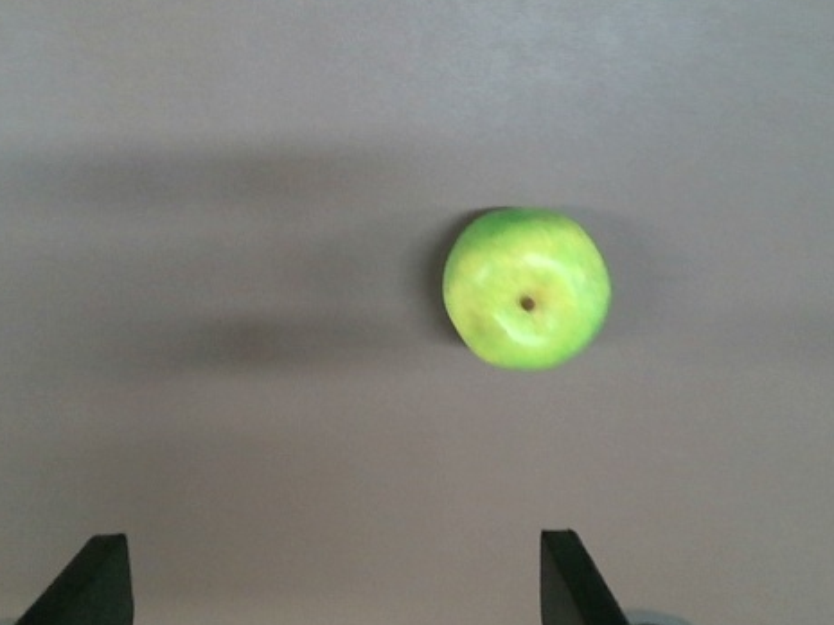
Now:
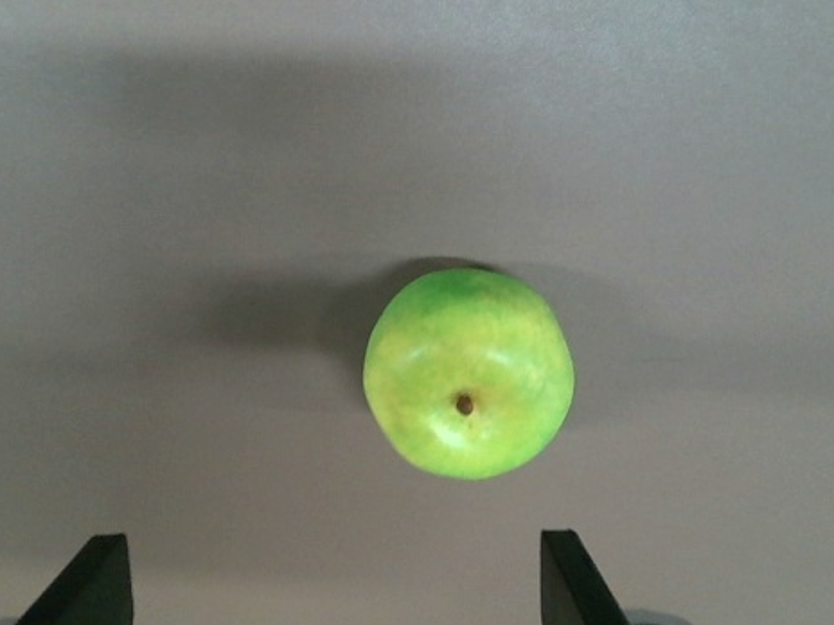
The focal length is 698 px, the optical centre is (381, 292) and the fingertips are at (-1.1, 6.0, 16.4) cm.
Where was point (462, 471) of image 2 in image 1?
[529, 360]
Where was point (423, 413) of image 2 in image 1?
[497, 313]
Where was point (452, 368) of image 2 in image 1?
[518, 272]
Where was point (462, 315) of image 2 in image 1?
[521, 231]
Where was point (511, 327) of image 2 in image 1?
[560, 238]
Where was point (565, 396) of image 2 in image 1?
[605, 292]
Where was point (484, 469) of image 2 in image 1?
[547, 356]
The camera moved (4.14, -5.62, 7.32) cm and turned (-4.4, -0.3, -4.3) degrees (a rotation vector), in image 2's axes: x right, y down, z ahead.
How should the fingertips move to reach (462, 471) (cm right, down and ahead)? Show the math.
Same point in image 1: (529, 360)
Lens distortion: small
Without the rotation = (529, 360) rotated by (4.4, 0.3, 4.3) degrees = (529, 317)
Shift in y = 317 − 471 = -154 px
Pixels from centre = 317 − 292 = 25 px
Depth = (focal length × move down − pixels from centre × move ahead) / shift = (698 × (-5.62) − 25 × 7.32) / (-154) = (-3922.76 − 183) / (-154) = -4105.76 / (-154) = 26.7 cm
Right of the camera = (x − centre x) × depth / focal length = (462 − 381) × 26.7 / 698 = 3.1 cm
Down from the camera = (y − centre y) × depth / focal length = (471 − 292) × 26.7 / 698 = 6.8 cm
From the fingertips = (right, down, depth) − fingertips = (3.1, 6.8, 26.7) − (-1.1, 6.0, 16.4) = (4.2, 0.8, 10.3) cm
Between the fingers? no
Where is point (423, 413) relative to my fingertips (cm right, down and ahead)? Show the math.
Same point in image 1: (497, 313)
Lens distortion: small
Without the rotation = (497, 313) rotated by (4.4, 0.3, 4.3) degrees = (501, 268)
Shift in y = 268 − 413 = -145 px
Pixels from centre = 268 − 292 = -24 px
Depth = (focal length × move down − pixels from centre × move ahead) / shift = (698 × (-5.62) − (-24) × 7.32) / (-145) = (-3922.76 − (-175.68)) / (-145) = -3747.08 / (-145) = 25.8 cm
Right of the camera = (x − centre x) × depth / focal length = (423 − 381) × 25.8 / 698 = 1.6 cm
Down from the camera = (y − centre y) × depth / focal length = (413 − 292) × 25.8 / 698 = 4.5 cm
From the fingertips = (right, down, depth) − fingertips = (1.6, 4.5, 25.8) − (-1.1, 6.0, 16.4) = (2.7, -1.5, 9.4) cm
Between the fingers? no
